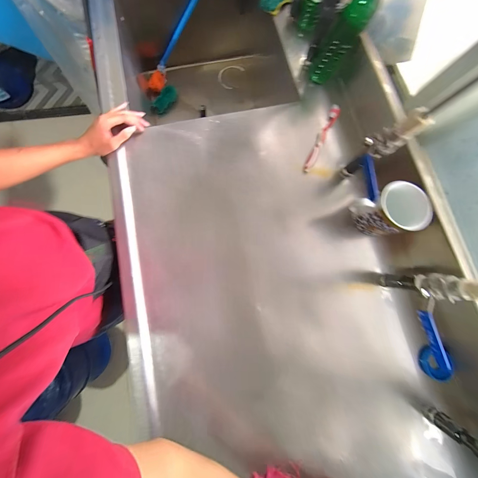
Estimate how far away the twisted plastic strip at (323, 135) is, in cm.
52.7
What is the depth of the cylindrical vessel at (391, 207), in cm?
44.3
